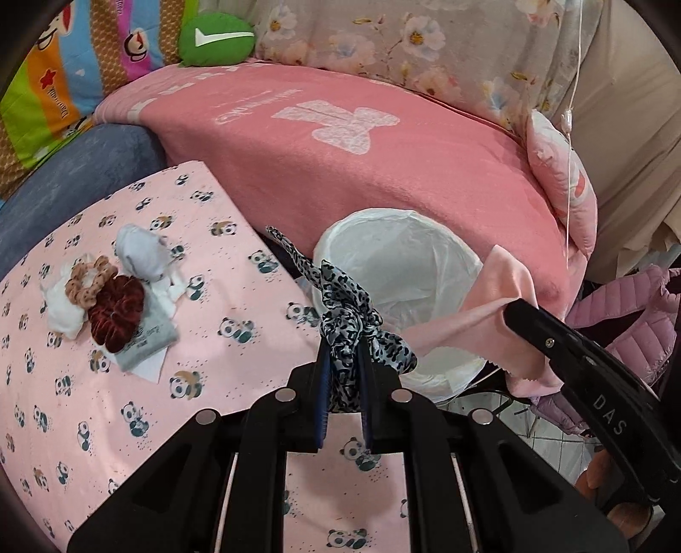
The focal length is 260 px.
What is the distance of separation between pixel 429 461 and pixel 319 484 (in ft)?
0.596

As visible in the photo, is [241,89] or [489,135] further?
[489,135]

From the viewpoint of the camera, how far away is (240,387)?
20.5 centimetres

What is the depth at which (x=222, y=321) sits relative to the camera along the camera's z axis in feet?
0.775

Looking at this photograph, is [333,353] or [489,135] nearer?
[333,353]

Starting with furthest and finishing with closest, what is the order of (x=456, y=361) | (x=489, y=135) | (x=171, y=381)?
(x=489, y=135) → (x=456, y=361) → (x=171, y=381)

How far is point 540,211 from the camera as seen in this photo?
0.464 meters

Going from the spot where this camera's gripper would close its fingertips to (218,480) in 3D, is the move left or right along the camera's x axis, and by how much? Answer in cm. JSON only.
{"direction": "left", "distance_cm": 3.5}

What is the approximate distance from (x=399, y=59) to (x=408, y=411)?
1.026 m

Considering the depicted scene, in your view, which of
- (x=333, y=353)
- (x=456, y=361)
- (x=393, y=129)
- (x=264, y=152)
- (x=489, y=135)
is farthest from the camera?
(x=489, y=135)

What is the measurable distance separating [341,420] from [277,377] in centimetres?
6.9

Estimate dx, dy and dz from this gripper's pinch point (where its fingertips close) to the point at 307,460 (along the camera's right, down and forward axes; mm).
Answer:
(-33, 118, 50)

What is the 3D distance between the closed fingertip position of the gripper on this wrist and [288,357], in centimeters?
12.0

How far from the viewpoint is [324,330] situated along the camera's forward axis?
114 mm

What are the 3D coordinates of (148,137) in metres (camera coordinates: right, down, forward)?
(-0.536, -0.382, 0.477)

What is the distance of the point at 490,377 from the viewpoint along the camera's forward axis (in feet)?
1.713

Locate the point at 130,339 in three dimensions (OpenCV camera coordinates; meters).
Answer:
(-0.207, 0.058, 0.184)

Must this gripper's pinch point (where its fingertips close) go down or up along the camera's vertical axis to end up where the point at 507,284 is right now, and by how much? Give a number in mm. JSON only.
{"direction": "up", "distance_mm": 31}

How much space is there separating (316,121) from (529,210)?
472 millimetres

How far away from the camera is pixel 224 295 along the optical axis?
252 millimetres

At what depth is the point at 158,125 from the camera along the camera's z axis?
435 millimetres

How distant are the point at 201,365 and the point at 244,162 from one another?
0.375 meters

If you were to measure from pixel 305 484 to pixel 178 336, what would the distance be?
180mm

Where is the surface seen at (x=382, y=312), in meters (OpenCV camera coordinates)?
(0.072, 0.067, 0.521)

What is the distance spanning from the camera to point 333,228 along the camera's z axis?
0.311m

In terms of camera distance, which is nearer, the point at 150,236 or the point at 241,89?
the point at 150,236

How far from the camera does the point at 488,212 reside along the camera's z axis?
1.287ft
